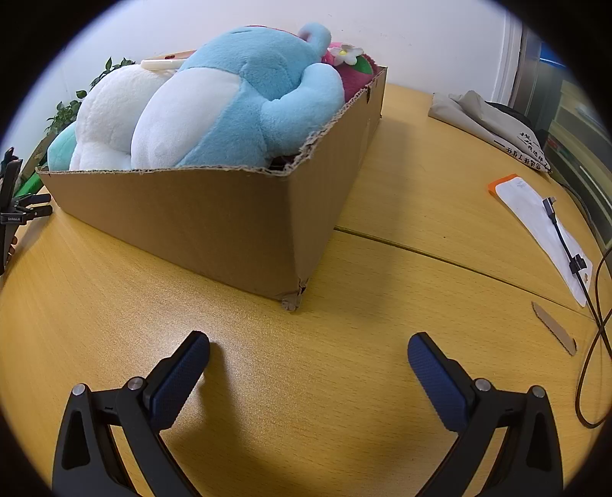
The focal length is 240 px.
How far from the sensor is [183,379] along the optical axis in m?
0.079

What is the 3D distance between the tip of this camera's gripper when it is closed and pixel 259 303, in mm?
31

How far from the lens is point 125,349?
110 mm

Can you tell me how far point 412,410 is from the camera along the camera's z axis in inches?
3.67

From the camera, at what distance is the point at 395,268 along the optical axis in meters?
0.146

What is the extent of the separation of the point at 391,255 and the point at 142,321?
0.171 metres

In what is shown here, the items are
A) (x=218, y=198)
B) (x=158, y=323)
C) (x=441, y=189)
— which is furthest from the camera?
(x=441, y=189)

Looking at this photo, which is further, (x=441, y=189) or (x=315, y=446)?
(x=441, y=189)

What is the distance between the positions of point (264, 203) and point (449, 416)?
0.099 m

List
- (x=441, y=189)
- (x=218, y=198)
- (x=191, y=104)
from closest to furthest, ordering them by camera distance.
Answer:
(x=218, y=198) < (x=191, y=104) < (x=441, y=189)

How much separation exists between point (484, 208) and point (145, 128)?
0.979ft

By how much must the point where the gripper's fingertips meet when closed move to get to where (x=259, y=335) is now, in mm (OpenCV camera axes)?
(-26, 2, -9)

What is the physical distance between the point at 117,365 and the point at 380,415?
0.156 m

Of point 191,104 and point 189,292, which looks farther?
point 189,292

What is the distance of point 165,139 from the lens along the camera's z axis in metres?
0.104

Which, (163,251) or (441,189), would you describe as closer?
(163,251)

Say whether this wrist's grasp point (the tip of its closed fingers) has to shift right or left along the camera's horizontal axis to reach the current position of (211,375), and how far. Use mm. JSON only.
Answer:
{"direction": "left", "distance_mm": 51}

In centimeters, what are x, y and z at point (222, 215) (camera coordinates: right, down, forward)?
(-3.1, -1.8, 8.3)

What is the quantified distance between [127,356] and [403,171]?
0.931 feet

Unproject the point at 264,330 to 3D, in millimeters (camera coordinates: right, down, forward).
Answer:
(-23, 36, 122)

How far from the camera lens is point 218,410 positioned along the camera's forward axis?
9.5 cm

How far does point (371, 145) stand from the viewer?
9.91 inches

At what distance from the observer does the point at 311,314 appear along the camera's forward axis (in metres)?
0.128

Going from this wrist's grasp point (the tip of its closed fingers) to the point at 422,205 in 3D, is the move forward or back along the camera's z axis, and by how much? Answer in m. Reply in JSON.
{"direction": "forward", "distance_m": 0.055}

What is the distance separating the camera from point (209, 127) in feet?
0.338

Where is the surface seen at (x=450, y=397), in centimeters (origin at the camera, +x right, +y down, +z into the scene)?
(5.2, 4.9, 6.4)
